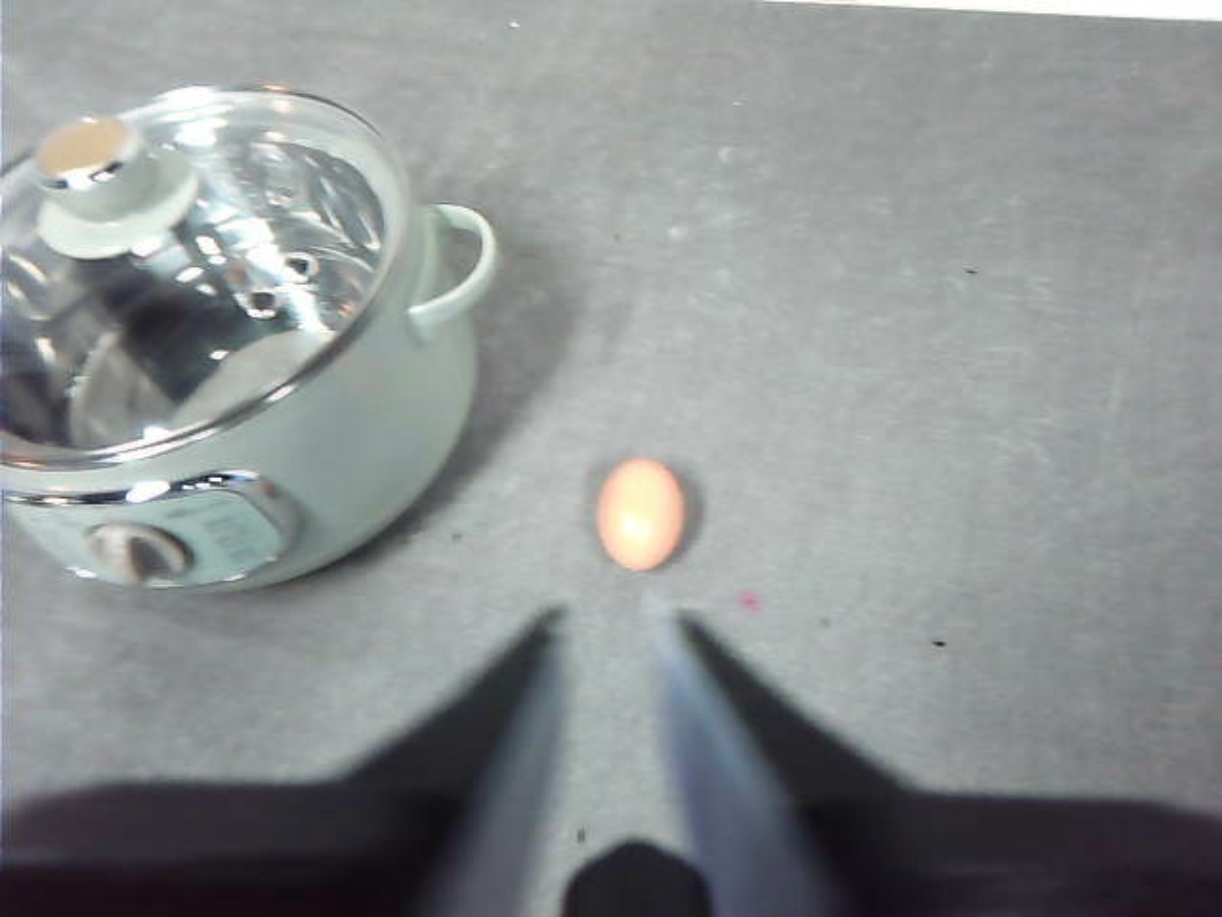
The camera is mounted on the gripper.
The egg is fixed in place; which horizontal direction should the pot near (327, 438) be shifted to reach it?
right
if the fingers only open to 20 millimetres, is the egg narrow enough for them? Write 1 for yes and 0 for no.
0
